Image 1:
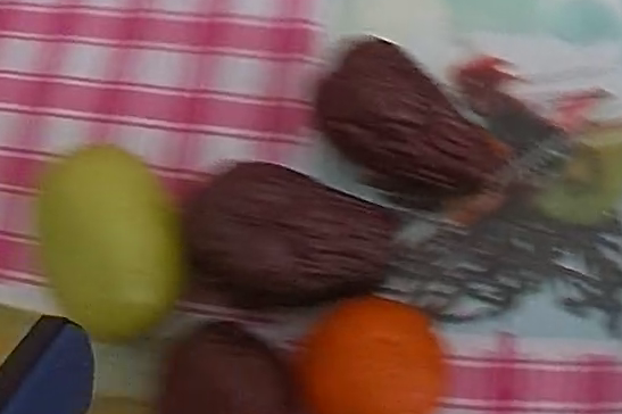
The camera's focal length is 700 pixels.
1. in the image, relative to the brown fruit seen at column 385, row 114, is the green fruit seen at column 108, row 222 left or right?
left
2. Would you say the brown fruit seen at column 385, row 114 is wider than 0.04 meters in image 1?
No.
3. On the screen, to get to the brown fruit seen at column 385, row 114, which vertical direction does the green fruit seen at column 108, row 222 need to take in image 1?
up
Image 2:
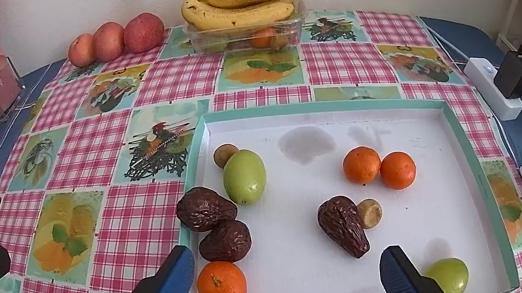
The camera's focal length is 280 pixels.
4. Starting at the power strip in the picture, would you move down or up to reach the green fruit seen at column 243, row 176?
down
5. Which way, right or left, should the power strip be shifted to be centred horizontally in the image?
left
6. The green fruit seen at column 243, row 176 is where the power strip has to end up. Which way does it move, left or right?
left
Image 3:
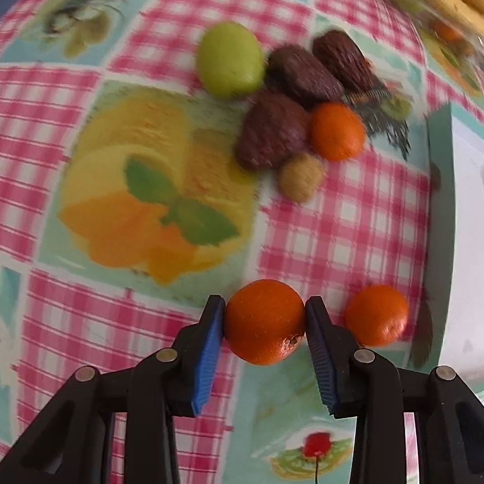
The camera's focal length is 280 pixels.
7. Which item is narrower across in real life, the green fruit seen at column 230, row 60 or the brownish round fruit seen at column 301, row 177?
brownish round fruit
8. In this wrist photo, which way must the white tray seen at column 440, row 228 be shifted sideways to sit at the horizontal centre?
left
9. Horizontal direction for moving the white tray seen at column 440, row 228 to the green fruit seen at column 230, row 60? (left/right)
left
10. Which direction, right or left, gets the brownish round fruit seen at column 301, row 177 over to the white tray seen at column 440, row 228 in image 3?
right
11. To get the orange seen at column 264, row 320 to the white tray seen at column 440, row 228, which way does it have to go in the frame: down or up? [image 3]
up
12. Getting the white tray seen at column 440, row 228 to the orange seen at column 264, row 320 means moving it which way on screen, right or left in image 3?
left
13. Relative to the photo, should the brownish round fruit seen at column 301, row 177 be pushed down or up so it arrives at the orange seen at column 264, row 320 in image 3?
down
